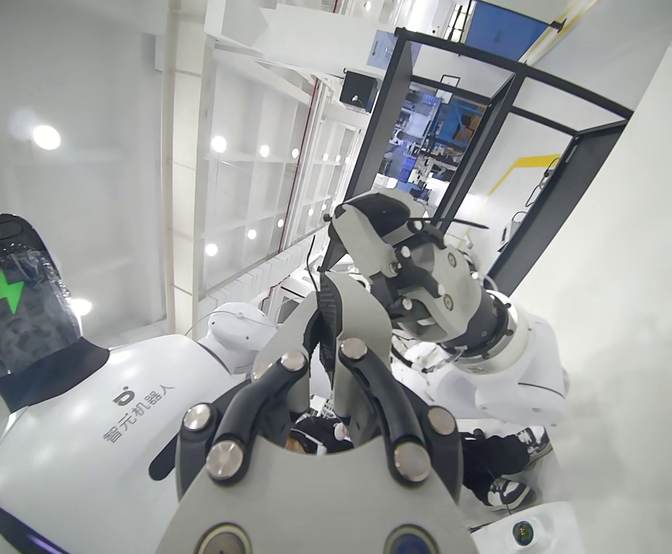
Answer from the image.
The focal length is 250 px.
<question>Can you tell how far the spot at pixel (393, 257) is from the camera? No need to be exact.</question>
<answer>20 centimeters</answer>
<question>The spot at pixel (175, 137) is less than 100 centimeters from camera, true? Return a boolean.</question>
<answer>False</answer>
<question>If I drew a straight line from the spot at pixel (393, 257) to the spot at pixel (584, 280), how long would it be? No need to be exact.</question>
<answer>35 centimeters</answer>
